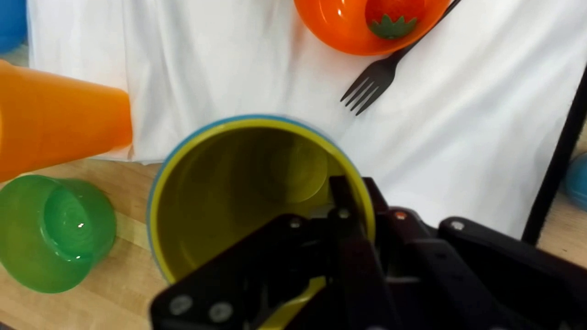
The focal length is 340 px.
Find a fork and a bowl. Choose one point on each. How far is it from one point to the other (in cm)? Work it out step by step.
Fork: pixel (376, 78), depth ≈ 29.6 cm
Bowl: pixel (335, 27), depth ≈ 28.7 cm
Difference across the image ≈ 5.5 cm
Depth difference = 29.6 - 28.7 = 0.9 cm
Total distance = √(difference across the image² + depth difference²) = √(5.5² + 0.9²) = 5.6 cm
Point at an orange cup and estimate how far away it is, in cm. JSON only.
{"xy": [69, 119], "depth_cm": 24.6}
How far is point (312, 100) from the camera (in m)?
0.309
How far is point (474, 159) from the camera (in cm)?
29.1
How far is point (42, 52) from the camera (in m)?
0.346
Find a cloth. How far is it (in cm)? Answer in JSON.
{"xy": [435, 138], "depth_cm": 29.4}
